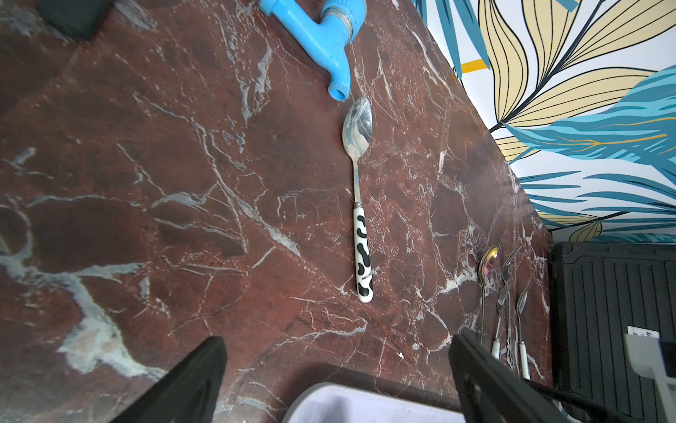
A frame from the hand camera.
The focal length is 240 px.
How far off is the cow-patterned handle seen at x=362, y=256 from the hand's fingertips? 12.8 cm.
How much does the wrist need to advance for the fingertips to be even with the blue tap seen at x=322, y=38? 18.0 cm.
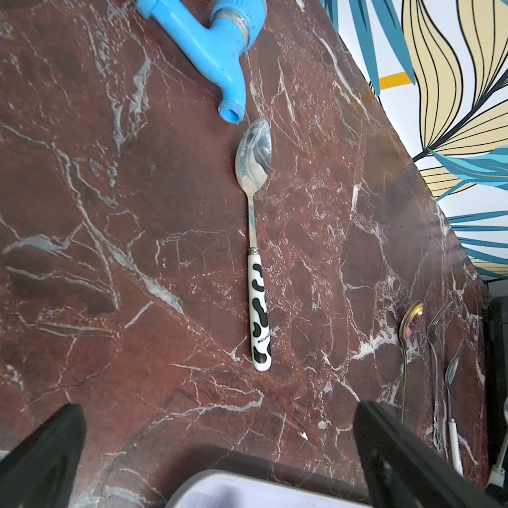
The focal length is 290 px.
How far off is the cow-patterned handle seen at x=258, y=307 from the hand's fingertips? 12.5 cm.
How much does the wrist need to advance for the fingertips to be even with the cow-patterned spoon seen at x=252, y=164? 16.4 cm.
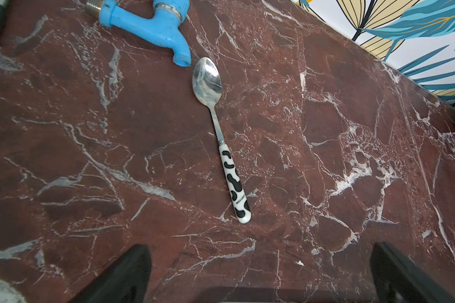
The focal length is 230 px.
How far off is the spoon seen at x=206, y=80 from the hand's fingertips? 21.1 cm.
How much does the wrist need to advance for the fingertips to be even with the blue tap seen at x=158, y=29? 21.1 cm.
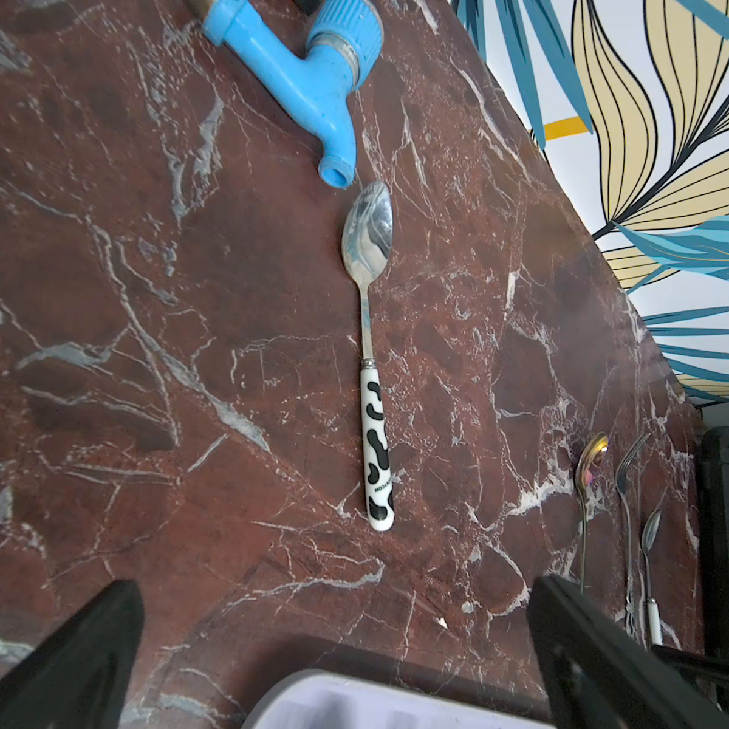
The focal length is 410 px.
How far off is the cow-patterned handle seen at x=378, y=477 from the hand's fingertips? 12.7 cm.
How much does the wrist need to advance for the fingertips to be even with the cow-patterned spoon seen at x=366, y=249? 17.1 cm.
